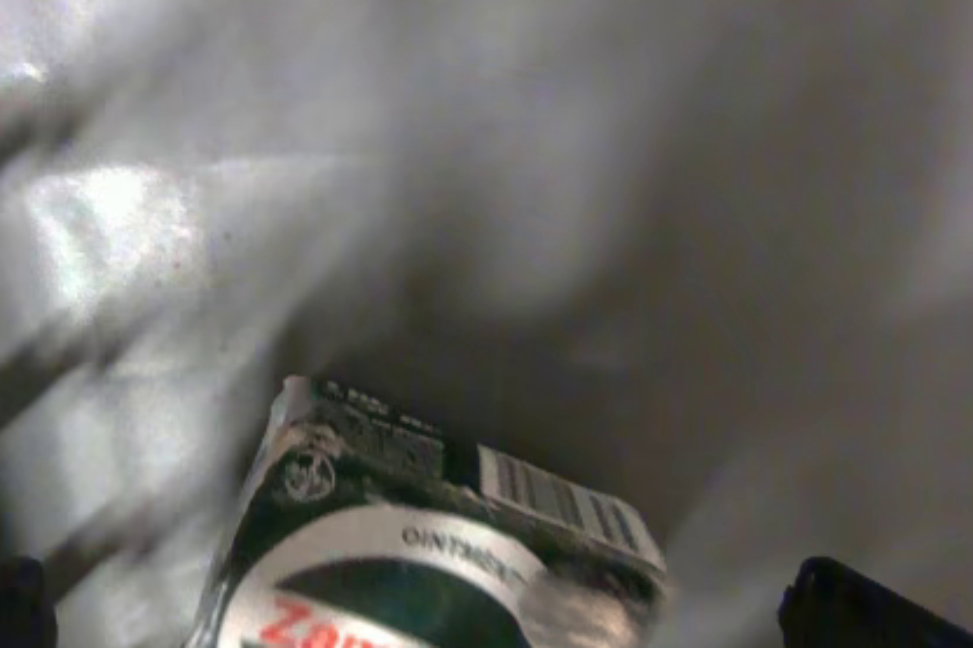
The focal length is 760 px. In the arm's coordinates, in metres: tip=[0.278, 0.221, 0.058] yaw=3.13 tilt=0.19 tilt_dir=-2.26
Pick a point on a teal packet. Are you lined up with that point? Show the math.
Teal packet: pixel (438, 583)
Going straight down, the gripper lands at: (395, 568)
Gap right in the picture ≈ 0.006 m
Gap up in the picture ≈ -0.003 m
Picture right, in the arm's axes = (cos(yaw), sin(yaw)) = (cos(3.13), sin(3.13)) = (-1.000, 0.012)
Picture up, in the arm's axes = (-sin(yaw), cos(yaw)) = (-0.012, -1.000)
Move = gap right × picture right + gap up × picture up = 0.006 × (-1.000, 0.012) + (-0.003) × (-0.012, -1.000) = (-0.006, 0.003) m
Target = tip + move = (0.278, 0.221) + (-0.006, 0.003) = (0.272, 0.224) m
Length of the move = √((-0.006)² + 0.003²) = 0.007 m
Lined up (within 0.02 m)? 0.007 < 0.02, so yes
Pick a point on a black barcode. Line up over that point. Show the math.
Black barcode: pixel (522, 485)
Going straight down, the gripper lands at: (395, 568)
Gap right in the picture ≈ 0.022 m
Gap up in the picture ≈ 0.001 m
Picture right, in the arm's axes = (cos(yaw), sin(yaw)) = (cos(3.13), sin(3.13)) = (-1.000, 0.012)
Picture up, in the arm's axes = (-sin(yaw), cos(yaw)) = (-0.012, -1.000)
Move = gap right × picture right + gap up × picture up = 0.022 × (-1.000, 0.012) + 0.001 × (-0.012, -1.000) = (-0.022, -0.001) m
Target = tip + move = (0.278, 0.221) + (-0.022, -0.001) = (0.256, 0.220) m
Length of the move = √((-0.022)² + (-0.001)²) = 0.022 m
Lined up before moving (within 0.02 m)? 0.022 ≥ 0.02, so no
